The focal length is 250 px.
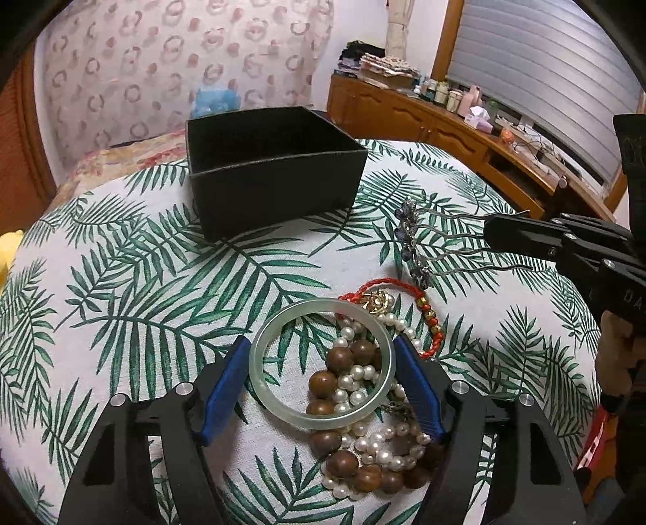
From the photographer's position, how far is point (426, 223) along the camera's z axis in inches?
8.63

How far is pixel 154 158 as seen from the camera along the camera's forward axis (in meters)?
0.804

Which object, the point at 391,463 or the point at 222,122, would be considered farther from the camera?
the point at 222,122

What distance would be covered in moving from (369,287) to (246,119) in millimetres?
207

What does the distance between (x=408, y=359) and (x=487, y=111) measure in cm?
166.8

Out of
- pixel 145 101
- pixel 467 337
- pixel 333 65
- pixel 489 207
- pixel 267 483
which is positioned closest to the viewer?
pixel 267 483

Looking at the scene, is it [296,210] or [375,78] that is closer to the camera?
[296,210]

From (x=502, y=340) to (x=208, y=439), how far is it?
7.77 inches

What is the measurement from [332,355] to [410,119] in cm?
157.6

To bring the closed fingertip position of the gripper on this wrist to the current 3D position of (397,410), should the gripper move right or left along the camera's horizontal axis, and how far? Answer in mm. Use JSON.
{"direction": "right", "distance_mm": 40}

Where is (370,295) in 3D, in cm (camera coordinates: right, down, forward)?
(3.0, 1.3, 15.4)

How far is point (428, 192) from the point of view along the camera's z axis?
0.856 feet

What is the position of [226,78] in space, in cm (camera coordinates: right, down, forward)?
(-72.7, -148.2, 133.8)

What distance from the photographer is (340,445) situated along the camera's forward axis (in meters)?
0.094

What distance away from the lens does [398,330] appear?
0.144 metres

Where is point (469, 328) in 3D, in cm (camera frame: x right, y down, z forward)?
(10.6, 3.8, 15.4)

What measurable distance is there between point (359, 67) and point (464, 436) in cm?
214.8

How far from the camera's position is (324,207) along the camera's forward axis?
0.652ft

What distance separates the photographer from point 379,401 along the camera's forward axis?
0.100 m

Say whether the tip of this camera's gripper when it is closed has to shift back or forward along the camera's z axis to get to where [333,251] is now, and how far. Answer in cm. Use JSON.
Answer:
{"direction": "forward", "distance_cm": 4.8}

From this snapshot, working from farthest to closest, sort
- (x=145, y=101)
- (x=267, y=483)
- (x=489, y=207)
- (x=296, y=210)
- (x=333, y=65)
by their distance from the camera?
1. (x=333, y=65)
2. (x=145, y=101)
3. (x=489, y=207)
4. (x=296, y=210)
5. (x=267, y=483)

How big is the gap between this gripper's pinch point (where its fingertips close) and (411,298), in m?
0.072

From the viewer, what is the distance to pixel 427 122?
3.735 feet

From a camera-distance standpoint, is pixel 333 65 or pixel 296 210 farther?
pixel 333 65

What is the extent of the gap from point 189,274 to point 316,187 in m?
0.109

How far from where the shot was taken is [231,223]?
0.164m

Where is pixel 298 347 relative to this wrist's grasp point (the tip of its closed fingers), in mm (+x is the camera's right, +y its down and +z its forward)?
(-13, 5, 1)
